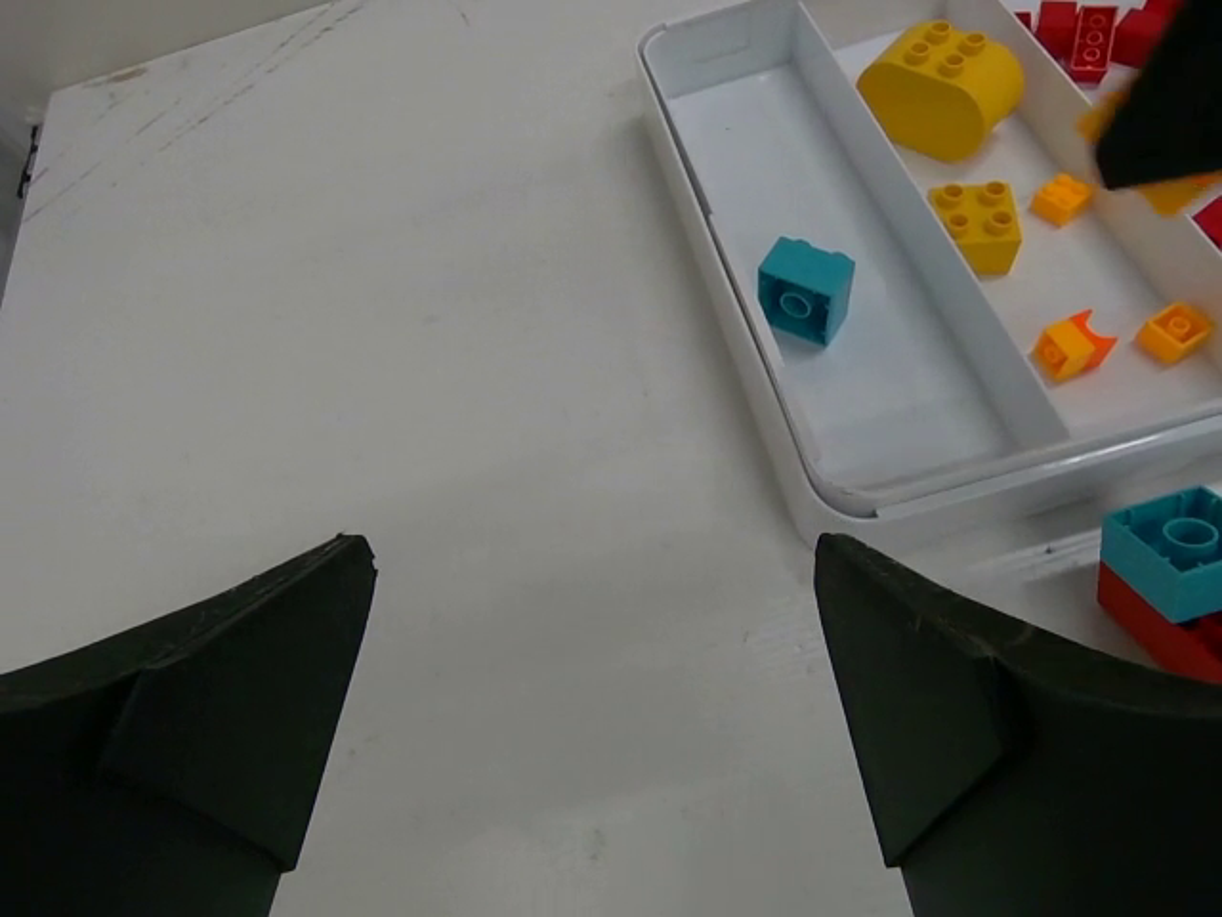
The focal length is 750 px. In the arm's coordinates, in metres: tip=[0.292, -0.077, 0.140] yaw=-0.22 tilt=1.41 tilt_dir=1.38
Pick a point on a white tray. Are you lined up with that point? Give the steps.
White tray: pixel (909, 430)
Going straight down, the gripper lands at: (665, 694)
Offset right in the image ≈ 0.097 m
Offset up in the image ≈ 0.090 m
Image right, in the arm's axes = (cos(yaw), sin(yaw)) = (cos(-0.22), sin(-0.22)) = (0.976, -0.218)
Image up, in the arm's axes = (-sin(yaw), cos(yaw)) = (0.218, 0.976)
Move = offset right × image right + offset up × image up = 0.097 × (0.976, -0.218) + 0.090 × (0.218, 0.976) = (0.114, 0.067) m
Goal = tip + move = (0.292, -0.077) + (0.114, 0.067) = (0.406, -0.010) m
Length of the move = √(0.114² + 0.067²) = 0.132 m
Lined up (within 0.02 m)? 0.132 ≥ 0.02, so no
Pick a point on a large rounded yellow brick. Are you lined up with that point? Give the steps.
Large rounded yellow brick: pixel (944, 85)
Going straight down, the gripper lands at: (665, 694)
Offset right in the image ≈ 0.132 m
Offset up in the image ≈ 0.233 m
Image right, in the arm's axes = (cos(yaw), sin(yaw)) = (cos(-0.22), sin(-0.22)) = (0.976, -0.218)
Image up, in the arm's axes = (-sin(yaw), cos(yaw)) = (0.218, 0.976)
Move = offset right × image right + offset up × image up = 0.132 × (0.976, -0.218) + 0.233 × (0.218, 0.976) = (0.180, 0.199) m
Goal = tip + move = (0.292, -0.077) + (0.180, 0.199) = (0.472, 0.122) m
Length of the move = √(0.180² + 0.199²) = 0.268 m
Lined up (within 0.02 m)? 0.268 ≥ 0.02, so no
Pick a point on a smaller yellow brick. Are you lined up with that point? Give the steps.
Smaller yellow brick: pixel (1062, 199)
Going straight down, the gripper lands at: (665, 694)
Offset right in the image ≈ 0.174 m
Offset up in the image ≈ 0.186 m
Image right, in the arm's axes = (cos(yaw), sin(yaw)) = (cos(-0.22), sin(-0.22)) = (0.976, -0.218)
Image up, in the arm's axes = (-sin(yaw), cos(yaw)) = (0.218, 0.976)
Move = offset right × image right + offset up × image up = 0.174 × (0.976, -0.218) + 0.186 × (0.218, 0.976) = (0.210, 0.144) m
Goal = tip + move = (0.292, -0.077) + (0.210, 0.144) = (0.502, 0.067) m
Length of the move = √(0.210² + 0.144²) = 0.255 m
Lined up (within 0.02 m)? 0.255 ≥ 0.02, so no
